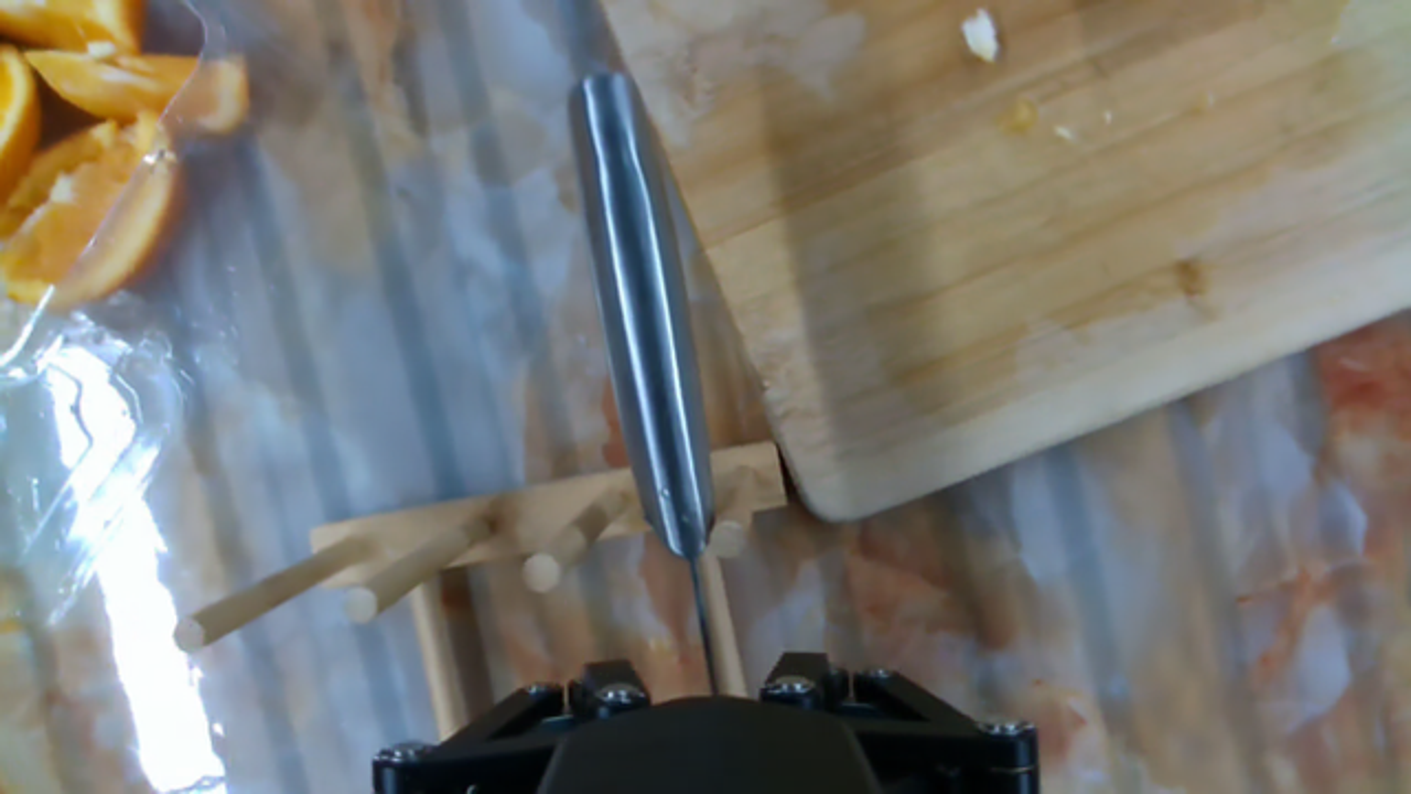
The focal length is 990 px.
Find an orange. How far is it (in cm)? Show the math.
Pixel: (91, 208)
Opposite edges: (60, 141), (116, 290)
Apparent size = sqrt((116 - 60)^2 + (290 - 141)^2) = 159 px
True size ≈ 5.0 cm
Depth = focal length * true size / apparent size = 990 * 5.0 / 159 = 31.1 cm
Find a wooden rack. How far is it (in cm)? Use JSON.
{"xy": [384, 539], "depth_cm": 33.0}
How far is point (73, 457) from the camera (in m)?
0.350
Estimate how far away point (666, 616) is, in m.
0.336
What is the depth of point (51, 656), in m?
0.356
